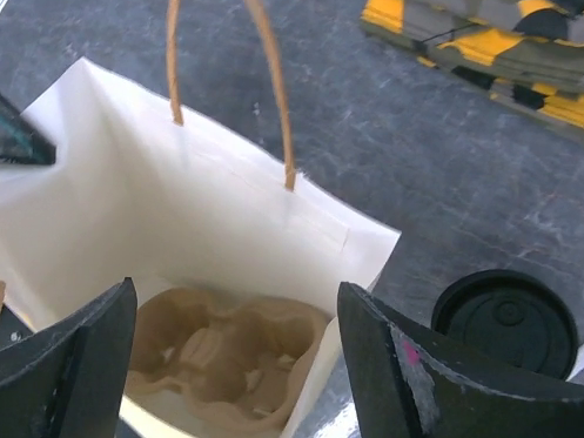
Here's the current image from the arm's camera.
Q: Could you estimate how far the black lid at pixel column 504, row 314 is from the camera? Report lengths in centimeters.
A: 29.0
Q: How far do I shift left or right to line up with the black lid at pixel column 504, row 314? Report lengths in centimeters.
A: 17.0 to the right
